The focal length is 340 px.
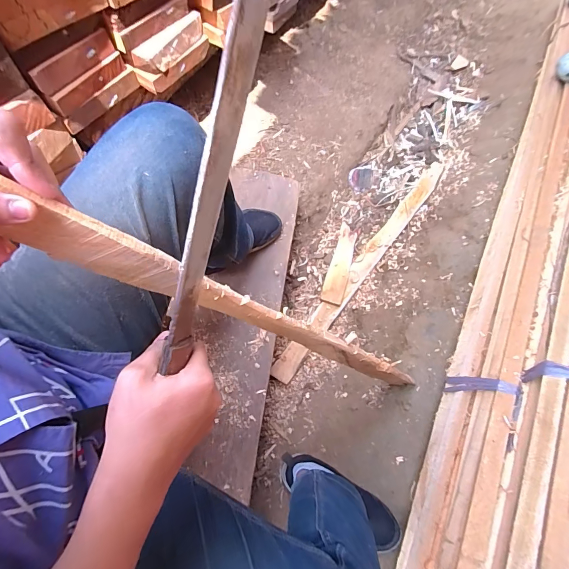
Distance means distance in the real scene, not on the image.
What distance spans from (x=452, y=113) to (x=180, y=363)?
1335 millimetres

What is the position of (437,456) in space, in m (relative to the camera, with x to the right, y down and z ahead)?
(0.295, 0.332, 0.650)

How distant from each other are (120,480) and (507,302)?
0.772 m

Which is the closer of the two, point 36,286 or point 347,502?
point 36,286

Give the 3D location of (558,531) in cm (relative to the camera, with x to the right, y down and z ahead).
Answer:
(36.8, 33.2, 45.1)

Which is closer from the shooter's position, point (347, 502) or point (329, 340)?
point (329, 340)

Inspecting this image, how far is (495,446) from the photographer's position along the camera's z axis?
0.563m

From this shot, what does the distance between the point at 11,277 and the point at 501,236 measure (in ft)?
3.141

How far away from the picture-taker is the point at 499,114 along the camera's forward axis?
3.825 feet

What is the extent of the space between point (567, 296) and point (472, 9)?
1.466 m

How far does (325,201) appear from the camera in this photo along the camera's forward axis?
3.461 feet

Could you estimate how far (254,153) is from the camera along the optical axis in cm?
104.0

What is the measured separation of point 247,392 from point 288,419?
0.687ft

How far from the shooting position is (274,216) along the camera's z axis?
836 mm

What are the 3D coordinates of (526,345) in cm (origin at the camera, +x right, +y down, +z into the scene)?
(46.2, 11.6, 64.3)

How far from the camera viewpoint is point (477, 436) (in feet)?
1.939

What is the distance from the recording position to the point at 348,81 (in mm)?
1178

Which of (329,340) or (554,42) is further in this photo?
(554,42)

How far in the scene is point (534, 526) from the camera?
18.19 inches

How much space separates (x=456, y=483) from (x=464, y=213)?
74.4cm

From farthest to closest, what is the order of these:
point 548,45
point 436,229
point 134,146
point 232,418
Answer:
point 548,45, point 436,229, point 232,418, point 134,146

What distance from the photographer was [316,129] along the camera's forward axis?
110.2cm

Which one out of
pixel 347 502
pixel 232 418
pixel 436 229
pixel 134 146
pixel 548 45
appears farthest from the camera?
pixel 548 45
